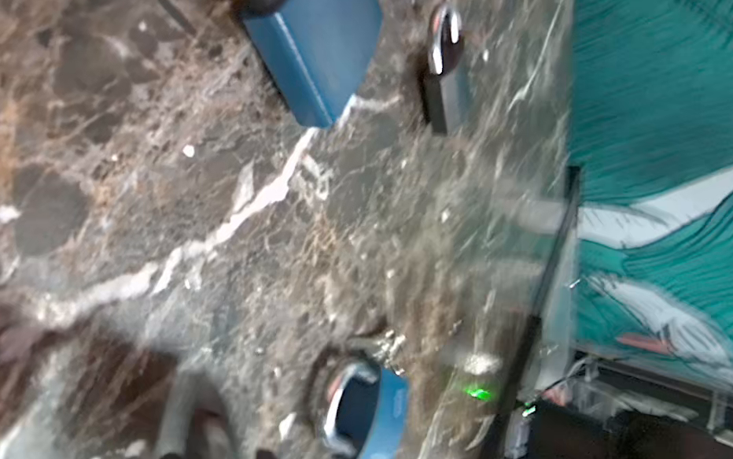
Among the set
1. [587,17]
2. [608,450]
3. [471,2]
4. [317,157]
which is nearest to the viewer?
[317,157]

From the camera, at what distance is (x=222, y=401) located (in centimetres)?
14.8

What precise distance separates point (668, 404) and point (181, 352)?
0.783 m

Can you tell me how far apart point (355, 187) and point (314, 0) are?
8.4 cm

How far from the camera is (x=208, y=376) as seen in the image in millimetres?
140

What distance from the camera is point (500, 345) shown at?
1.534ft

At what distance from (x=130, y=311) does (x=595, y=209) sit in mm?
695

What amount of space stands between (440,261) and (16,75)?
25.1 centimetres

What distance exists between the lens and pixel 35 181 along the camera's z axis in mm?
83

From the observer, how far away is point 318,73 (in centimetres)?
13.7

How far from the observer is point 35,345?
3.52 inches

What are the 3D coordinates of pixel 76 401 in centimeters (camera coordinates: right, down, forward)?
(-5.9, 3.4, 10.1)

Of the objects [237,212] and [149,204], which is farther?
[237,212]

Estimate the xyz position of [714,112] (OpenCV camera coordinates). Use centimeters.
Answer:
(31.5, -11.0, 61.6)

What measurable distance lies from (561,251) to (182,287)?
585 millimetres

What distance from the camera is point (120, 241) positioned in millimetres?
104

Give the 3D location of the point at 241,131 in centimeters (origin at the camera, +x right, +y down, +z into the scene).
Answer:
(-3.3, -2.4, 13.5)

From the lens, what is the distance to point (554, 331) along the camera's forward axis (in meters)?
0.681

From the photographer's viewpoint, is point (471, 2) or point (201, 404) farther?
point (471, 2)

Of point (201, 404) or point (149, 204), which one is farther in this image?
point (201, 404)

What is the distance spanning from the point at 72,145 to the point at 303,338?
0.112 m

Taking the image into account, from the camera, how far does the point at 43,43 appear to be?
0.079 metres

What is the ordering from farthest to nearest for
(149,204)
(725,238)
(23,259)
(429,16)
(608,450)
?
1. (725,238)
2. (608,450)
3. (429,16)
4. (149,204)
5. (23,259)
